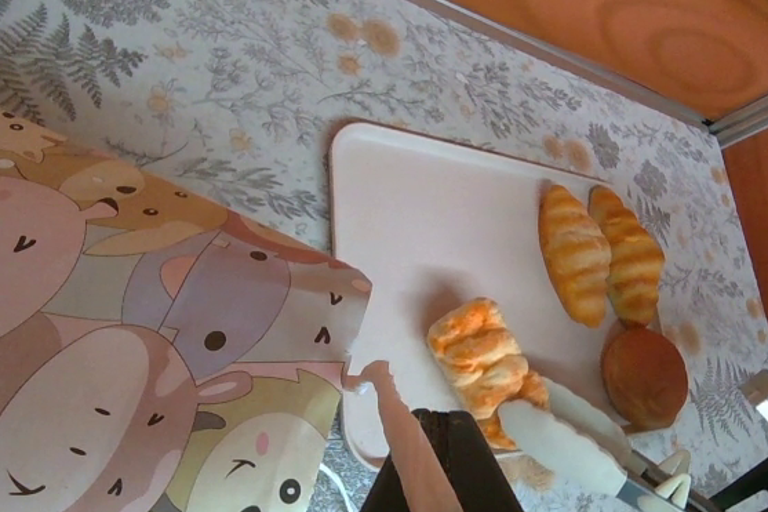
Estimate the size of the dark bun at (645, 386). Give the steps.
Actual size ≈ 9.5 cm
Endpoints: (640, 327), (649, 429)
Size in the image = √((649 − 640)² + (429 − 327)²) = 102 px
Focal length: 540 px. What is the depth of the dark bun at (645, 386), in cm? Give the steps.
Depth = focal length × actual size ÷ size in the image = 540 × 9.5 ÷ 102 = 50.3 cm
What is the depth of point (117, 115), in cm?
34.7
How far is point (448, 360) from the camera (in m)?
0.40
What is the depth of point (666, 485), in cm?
33.8
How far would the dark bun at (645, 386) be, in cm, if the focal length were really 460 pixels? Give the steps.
Depth = focal length × actual size ÷ size in the image = 460 × 9.5 ÷ 102 = 42.8 cm
